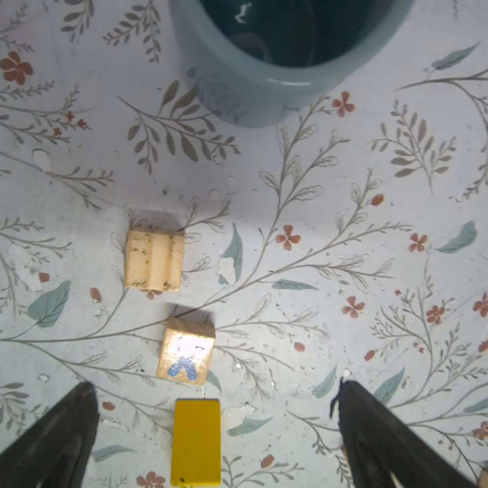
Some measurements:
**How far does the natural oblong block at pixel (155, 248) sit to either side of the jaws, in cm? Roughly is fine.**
3 centimeters to the left.

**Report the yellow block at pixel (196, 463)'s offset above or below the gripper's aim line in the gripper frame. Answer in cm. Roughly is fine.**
Move 10 centimeters down.

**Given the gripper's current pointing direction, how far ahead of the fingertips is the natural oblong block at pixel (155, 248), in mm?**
70 millimeters.

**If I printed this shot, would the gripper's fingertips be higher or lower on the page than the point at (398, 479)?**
The gripper's fingertips are higher in the shot.

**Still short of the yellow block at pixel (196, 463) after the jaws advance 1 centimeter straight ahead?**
Yes.

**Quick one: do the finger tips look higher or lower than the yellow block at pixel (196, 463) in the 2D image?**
In the 2D image, the finger tips appear higher than the yellow block at pixel (196, 463).

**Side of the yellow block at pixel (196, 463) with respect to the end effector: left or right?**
Left, that's it.

